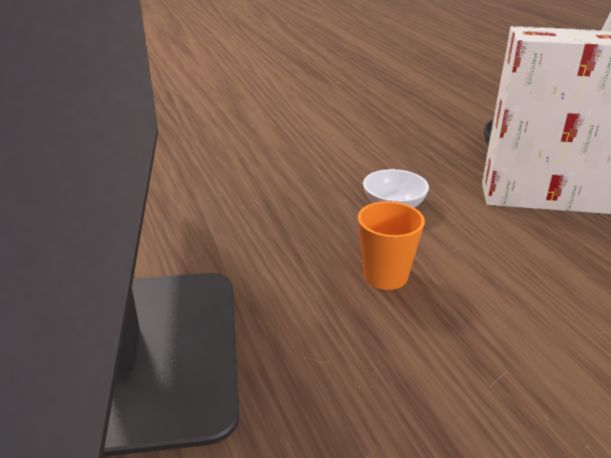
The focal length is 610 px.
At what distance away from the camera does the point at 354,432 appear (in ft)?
1.653

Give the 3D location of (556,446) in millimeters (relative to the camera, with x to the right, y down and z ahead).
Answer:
(203, 176, 492)

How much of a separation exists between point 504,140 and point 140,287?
46.7 centimetres

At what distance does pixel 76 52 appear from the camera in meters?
0.378

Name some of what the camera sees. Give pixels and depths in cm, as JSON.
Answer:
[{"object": "box", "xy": [567, 116], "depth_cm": 73.0}, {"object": "bowl", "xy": [395, 187], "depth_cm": 82.8}, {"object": "monitor", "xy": [50, 243], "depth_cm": 29.8}, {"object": "cup", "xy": [389, 250], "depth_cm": 62.3}]

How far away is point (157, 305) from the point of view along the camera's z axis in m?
0.622

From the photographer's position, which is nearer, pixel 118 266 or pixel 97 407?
pixel 97 407

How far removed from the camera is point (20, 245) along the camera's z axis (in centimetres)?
25.8

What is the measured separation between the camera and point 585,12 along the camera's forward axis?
167.8 centimetres

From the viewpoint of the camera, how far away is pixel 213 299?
631 millimetres

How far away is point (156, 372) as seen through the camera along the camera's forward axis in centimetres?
54.6

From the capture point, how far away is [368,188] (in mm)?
806

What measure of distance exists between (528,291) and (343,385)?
9.70 inches

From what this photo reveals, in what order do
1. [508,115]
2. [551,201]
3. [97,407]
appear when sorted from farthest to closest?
[551,201], [508,115], [97,407]

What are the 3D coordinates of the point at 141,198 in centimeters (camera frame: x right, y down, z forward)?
(-15.8, -2.9, 59.6)

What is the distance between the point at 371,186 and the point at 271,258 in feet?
0.621

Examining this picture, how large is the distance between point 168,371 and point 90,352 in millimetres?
195

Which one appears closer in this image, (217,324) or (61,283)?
(61,283)
